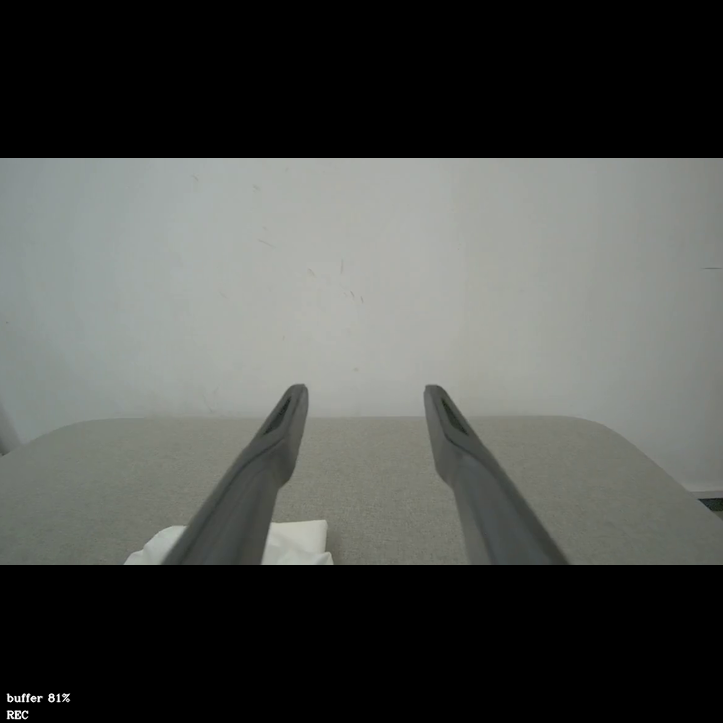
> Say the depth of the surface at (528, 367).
60.3 cm.
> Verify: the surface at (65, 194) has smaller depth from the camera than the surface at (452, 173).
No.
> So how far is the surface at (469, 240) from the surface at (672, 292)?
37.9 cm.
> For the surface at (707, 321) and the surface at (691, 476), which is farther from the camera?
The surface at (691, 476).
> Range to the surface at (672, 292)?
51.0 cm.
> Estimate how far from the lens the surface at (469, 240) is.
53.3 cm.
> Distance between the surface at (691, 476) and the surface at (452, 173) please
84.6 cm.
